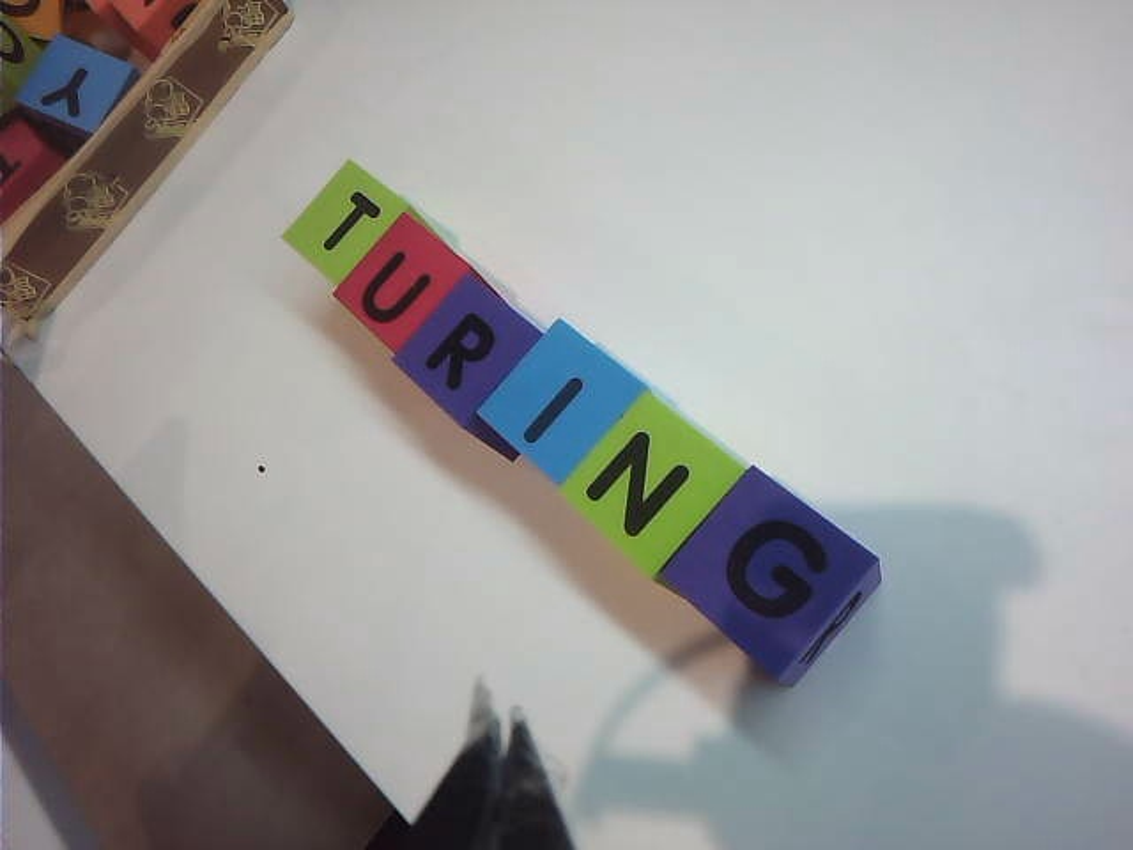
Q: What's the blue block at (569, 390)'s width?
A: 49 mm wide.
